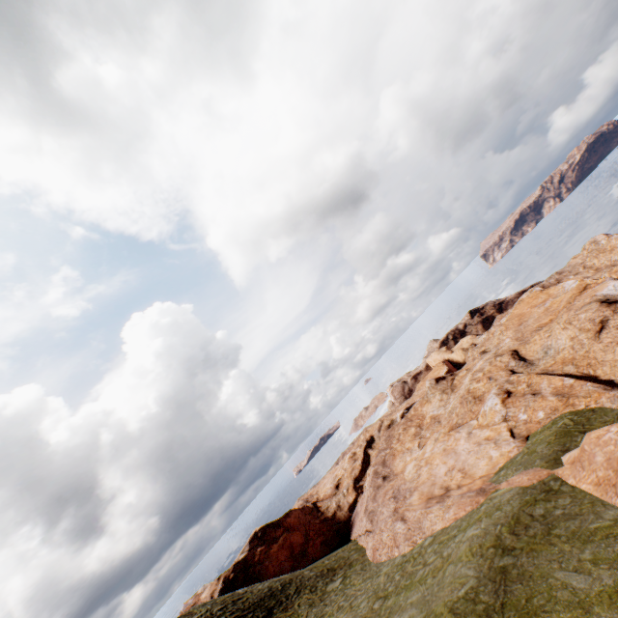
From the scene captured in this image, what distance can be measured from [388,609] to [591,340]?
24629 mm

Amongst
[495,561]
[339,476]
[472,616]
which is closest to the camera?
[472,616]

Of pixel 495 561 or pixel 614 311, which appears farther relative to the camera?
pixel 614 311

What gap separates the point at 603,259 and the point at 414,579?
5760 centimetres

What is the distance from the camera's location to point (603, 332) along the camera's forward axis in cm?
2416

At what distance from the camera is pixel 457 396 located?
40656mm

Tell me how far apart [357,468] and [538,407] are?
4041 cm

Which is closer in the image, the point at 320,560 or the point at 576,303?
the point at 576,303

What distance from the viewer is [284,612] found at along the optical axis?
23.5m

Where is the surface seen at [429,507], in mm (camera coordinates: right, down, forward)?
(8833, 14580, 22703)

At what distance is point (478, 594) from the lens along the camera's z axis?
448 inches

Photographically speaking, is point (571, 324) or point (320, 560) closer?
point (571, 324)

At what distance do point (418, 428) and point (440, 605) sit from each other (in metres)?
34.7

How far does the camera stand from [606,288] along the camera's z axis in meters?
26.8

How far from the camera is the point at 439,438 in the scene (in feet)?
106

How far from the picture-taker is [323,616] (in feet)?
67.2

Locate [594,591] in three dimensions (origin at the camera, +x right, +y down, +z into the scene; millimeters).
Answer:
(8297, 8212, 8984)

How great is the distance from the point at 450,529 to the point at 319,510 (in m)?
41.9

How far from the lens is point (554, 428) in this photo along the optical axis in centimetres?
2042

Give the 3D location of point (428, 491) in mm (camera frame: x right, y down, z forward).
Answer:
(9926, 15150, 25719)

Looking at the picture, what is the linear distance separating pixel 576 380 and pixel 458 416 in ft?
45.9

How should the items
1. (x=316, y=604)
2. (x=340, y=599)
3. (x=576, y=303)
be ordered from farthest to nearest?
(x=576, y=303) → (x=316, y=604) → (x=340, y=599)

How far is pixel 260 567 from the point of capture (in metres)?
36.6
